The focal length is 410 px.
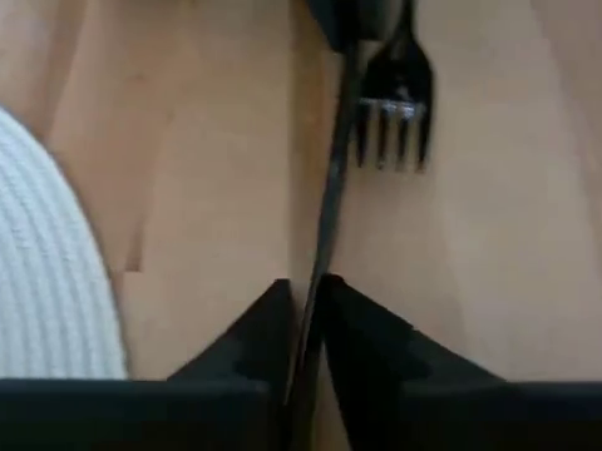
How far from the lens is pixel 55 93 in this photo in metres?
0.11

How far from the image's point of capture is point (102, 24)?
117 mm

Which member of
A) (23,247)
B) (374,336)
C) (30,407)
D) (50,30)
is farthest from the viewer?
(50,30)

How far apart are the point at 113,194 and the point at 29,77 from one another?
0.05 meters

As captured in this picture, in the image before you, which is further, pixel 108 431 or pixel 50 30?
pixel 50 30

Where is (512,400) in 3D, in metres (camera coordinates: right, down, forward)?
(0.019, 0.016, 0.037)

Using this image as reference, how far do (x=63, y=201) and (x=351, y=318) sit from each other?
7.5cm

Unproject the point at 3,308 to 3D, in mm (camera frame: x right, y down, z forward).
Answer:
(-68, 19, 87)

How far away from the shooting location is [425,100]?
97 millimetres

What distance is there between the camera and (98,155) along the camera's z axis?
101mm

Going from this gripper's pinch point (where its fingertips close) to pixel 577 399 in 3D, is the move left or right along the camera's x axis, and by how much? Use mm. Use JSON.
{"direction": "right", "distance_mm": 22}

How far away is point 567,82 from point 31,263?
0.13 metres

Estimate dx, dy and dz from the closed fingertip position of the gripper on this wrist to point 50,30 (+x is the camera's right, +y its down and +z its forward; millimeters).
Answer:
(-78, -80, 8)

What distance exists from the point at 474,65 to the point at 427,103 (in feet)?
0.06

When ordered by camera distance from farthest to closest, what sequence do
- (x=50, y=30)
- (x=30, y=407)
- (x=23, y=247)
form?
(x=50, y=30), (x=23, y=247), (x=30, y=407)

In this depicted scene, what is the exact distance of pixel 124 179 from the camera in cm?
9.8

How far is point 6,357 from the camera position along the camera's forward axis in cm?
8.3

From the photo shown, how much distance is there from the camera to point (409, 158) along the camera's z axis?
9.6cm

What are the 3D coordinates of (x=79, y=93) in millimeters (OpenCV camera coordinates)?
(-62, -37, 109)

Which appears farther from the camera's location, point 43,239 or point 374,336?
point 43,239

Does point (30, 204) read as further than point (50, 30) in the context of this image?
No

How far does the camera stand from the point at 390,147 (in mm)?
96

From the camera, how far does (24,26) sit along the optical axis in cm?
11.9

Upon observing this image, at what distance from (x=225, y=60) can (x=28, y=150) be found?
0.06m

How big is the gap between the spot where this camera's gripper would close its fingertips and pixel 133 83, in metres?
0.08
